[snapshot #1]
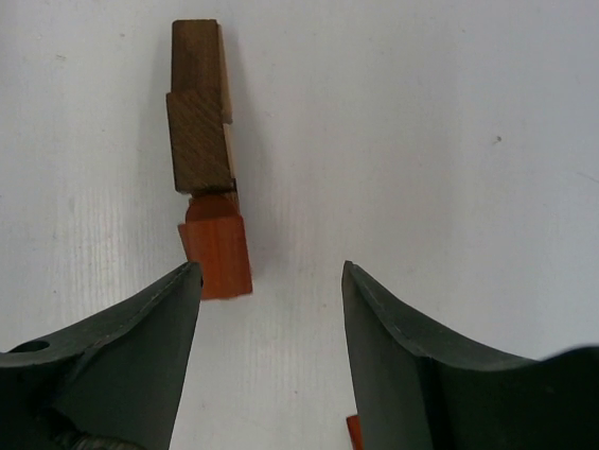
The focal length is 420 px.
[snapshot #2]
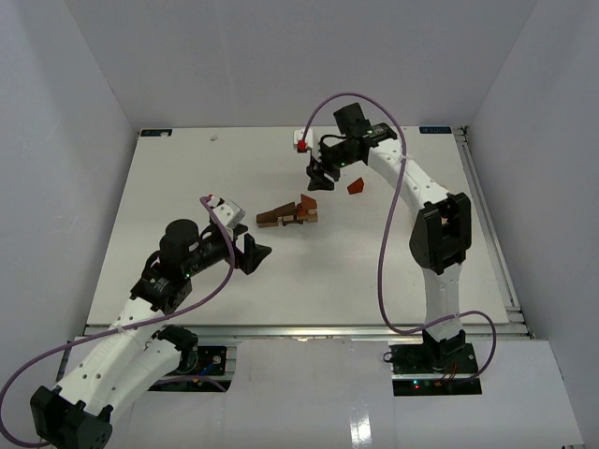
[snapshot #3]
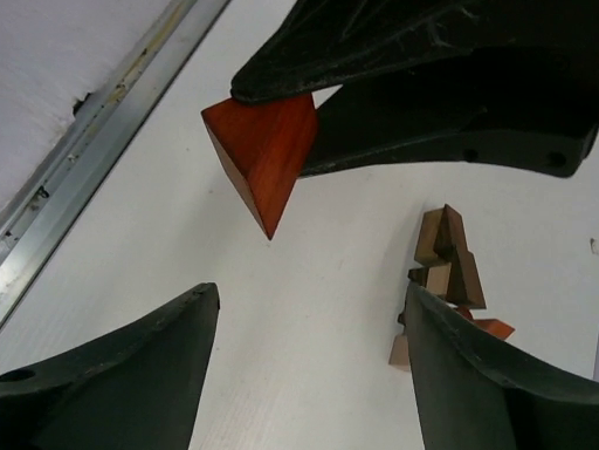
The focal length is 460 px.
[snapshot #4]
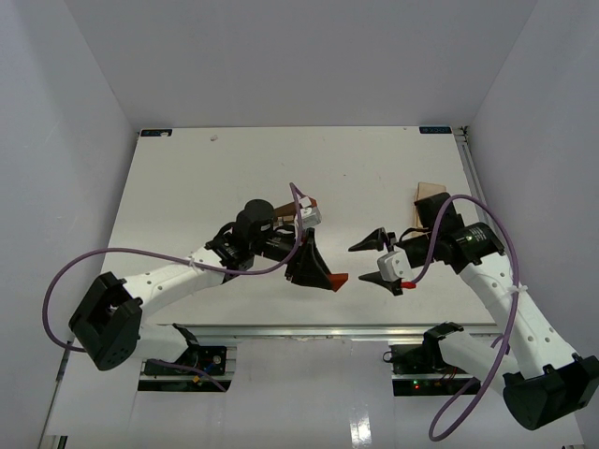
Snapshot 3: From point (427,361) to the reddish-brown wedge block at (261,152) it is 8.0 cm.
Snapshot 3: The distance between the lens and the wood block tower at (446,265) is 44.7 cm.
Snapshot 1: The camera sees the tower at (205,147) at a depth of 22.4 cm.
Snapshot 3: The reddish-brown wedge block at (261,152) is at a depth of 14.6 cm.
